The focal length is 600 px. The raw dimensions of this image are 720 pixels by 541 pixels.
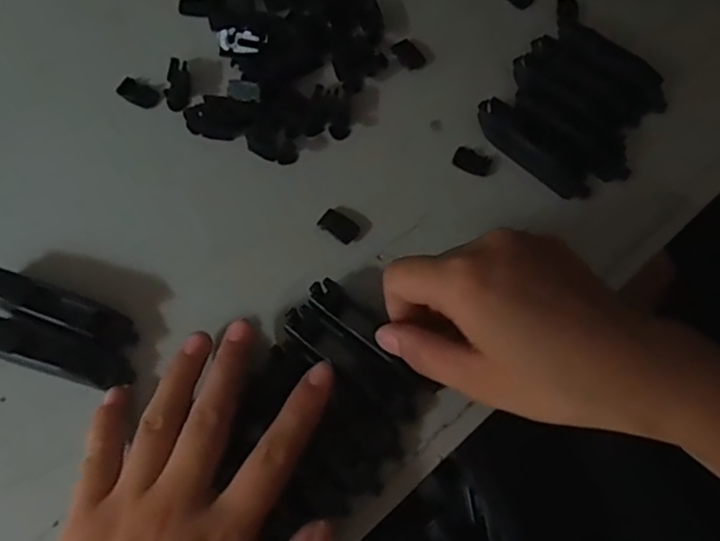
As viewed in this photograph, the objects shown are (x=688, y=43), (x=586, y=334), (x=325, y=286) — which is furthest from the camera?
(x=688, y=43)

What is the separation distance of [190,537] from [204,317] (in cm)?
10.6

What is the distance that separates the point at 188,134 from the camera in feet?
1.07

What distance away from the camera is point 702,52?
0.37 metres

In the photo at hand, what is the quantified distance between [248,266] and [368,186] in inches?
3.09

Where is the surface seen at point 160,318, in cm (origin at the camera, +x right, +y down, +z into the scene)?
(-9.7, 2.4, 29.3)

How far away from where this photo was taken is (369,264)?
1.024 ft

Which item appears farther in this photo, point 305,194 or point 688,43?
point 688,43

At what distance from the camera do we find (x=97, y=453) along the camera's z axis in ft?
0.82

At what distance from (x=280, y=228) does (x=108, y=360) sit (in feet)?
0.35

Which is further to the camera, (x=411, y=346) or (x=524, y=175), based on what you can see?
(x=524, y=175)

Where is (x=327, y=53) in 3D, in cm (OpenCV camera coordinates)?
(-1.9, -12.7, 35.1)

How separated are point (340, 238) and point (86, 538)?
173 millimetres

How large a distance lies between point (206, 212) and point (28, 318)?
98 millimetres

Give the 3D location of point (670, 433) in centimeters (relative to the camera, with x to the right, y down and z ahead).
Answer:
(11.7, 6.2, 22.7)

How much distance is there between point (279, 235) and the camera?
1.037ft

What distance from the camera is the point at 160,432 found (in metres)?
0.25

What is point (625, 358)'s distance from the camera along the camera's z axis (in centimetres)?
22.9

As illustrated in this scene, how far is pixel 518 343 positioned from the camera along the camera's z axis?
8.99 inches

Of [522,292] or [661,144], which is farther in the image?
[661,144]

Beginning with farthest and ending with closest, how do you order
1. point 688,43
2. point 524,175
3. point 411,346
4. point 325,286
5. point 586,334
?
1. point 688,43
2. point 524,175
3. point 325,286
4. point 411,346
5. point 586,334

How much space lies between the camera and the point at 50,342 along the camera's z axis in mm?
267

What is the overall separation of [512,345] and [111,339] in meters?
0.18
